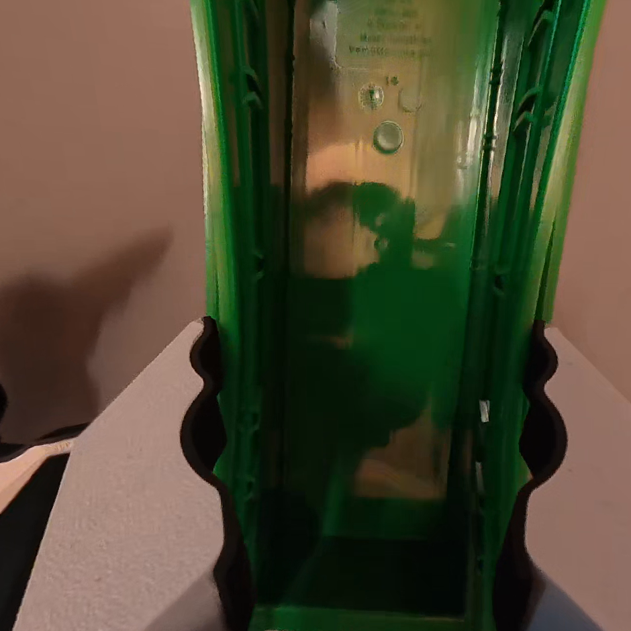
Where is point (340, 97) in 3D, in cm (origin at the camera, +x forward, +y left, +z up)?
(19.8, -1.0, 7.4)

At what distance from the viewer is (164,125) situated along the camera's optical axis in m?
0.281

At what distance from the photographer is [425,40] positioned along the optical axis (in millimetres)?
192

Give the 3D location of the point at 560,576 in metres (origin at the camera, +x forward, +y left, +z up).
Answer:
(0.063, -0.031, -0.033)

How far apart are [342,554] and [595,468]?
5.89 inches

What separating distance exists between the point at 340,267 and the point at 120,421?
0.120 meters

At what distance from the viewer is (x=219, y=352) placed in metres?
0.135

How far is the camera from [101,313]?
12.63 inches

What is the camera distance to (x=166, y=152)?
0.285 meters

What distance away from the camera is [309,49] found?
19.7 centimetres

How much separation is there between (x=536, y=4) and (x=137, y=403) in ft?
0.483

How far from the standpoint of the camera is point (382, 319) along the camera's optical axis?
0.667 ft

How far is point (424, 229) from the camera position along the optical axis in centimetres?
19.8

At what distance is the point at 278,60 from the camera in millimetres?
186

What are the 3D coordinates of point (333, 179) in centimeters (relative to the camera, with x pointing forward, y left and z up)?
(20.0, -0.8, 4.7)
